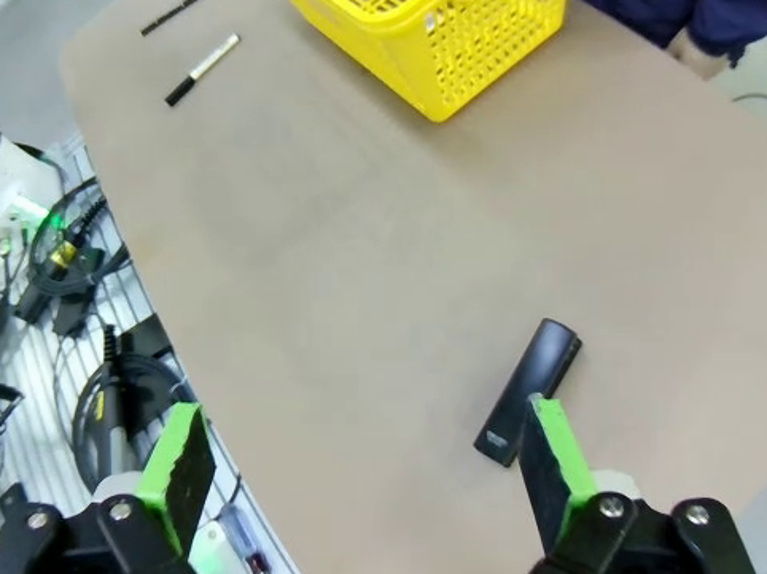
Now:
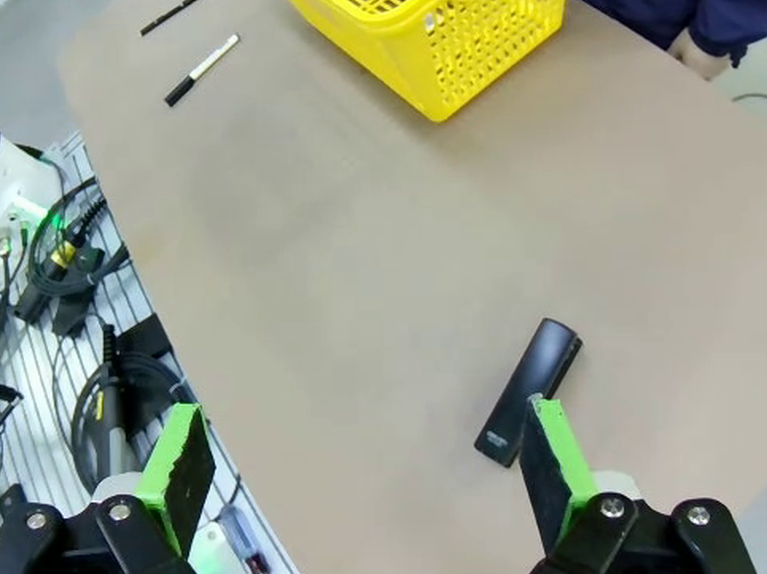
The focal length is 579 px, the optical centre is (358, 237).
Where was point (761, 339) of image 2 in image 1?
[760, 339]
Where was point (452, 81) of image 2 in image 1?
[452, 82]
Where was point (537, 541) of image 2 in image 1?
[536, 541]
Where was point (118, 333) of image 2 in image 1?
[119, 332]
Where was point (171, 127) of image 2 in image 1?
[171, 127]
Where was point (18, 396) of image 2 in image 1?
[19, 396]
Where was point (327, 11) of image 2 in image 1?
[327, 11]
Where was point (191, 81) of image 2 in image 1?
[192, 82]
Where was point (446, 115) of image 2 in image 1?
[446, 115]
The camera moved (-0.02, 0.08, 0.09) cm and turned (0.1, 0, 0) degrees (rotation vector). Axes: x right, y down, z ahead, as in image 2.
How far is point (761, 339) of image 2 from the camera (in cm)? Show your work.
Same point in image 1: (760, 339)
Lens distortion: too large to triangulate
Estimated depth ≈ 39.0 cm
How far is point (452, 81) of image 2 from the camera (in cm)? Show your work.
Same point in image 1: (452, 82)
Lens distortion: small
With the camera's turn undone = (452, 82) rotated by (-0.1, 0, 0) degrees = (452, 83)
Parallax in y = 83 - 81 = 2 px, too small to triangulate
Estimated depth ≈ 52.5 cm
